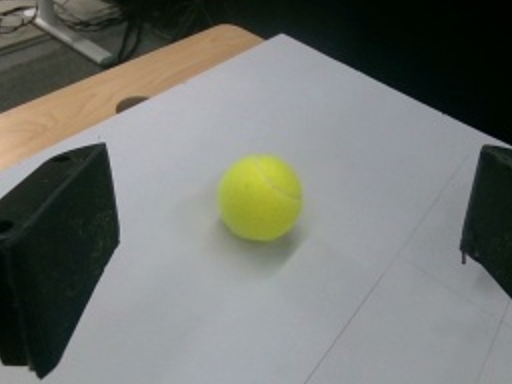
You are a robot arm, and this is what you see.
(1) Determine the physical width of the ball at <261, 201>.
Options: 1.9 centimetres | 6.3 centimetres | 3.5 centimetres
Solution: 6.3 centimetres
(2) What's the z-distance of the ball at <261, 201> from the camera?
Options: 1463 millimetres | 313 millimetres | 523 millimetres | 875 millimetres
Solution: 313 millimetres
